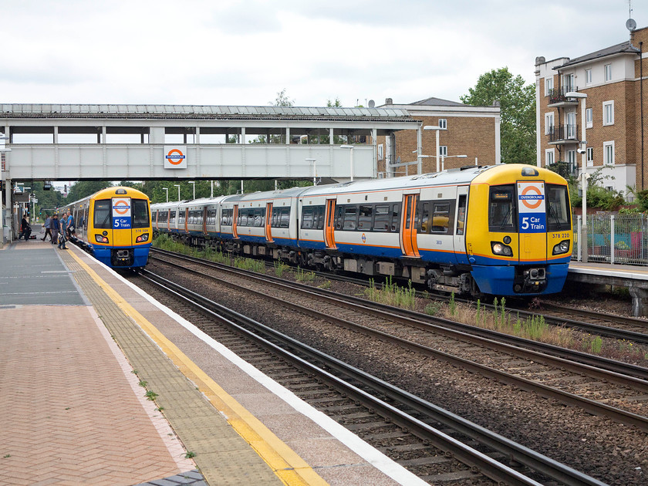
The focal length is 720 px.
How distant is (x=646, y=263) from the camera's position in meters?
19.4

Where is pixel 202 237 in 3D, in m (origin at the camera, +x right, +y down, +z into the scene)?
(-7.36, -0.35, 43.84)

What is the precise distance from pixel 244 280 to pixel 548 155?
1419 inches

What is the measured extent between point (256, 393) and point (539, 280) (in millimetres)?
9774

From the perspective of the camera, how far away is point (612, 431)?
23.4 ft

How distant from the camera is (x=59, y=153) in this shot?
40.3 m

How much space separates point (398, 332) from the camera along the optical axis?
43.2 feet

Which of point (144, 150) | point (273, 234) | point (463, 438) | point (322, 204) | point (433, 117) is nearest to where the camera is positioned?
point (463, 438)

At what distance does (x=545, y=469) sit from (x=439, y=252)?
11313 millimetres

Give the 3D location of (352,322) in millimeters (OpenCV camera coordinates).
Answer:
(580, 1586, 14523)

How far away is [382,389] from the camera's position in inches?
344

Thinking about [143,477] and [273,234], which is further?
[273,234]

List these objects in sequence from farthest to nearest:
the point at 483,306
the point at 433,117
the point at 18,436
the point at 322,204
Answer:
the point at 433,117
the point at 322,204
the point at 483,306
the point at 18,436

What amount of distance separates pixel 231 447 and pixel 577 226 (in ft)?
59.9

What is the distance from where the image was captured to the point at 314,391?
29.6 ft

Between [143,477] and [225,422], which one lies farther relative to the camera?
[225,422]

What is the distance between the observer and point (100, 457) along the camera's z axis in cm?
532

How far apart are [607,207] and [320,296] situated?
14701mm

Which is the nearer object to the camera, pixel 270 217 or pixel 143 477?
pixel 143 477

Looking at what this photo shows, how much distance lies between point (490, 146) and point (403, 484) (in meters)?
66.5

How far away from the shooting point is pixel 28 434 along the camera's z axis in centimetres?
588

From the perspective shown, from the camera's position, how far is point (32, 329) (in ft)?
37.3

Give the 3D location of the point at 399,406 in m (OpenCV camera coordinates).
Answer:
(0.86, 1.84, 8.16)
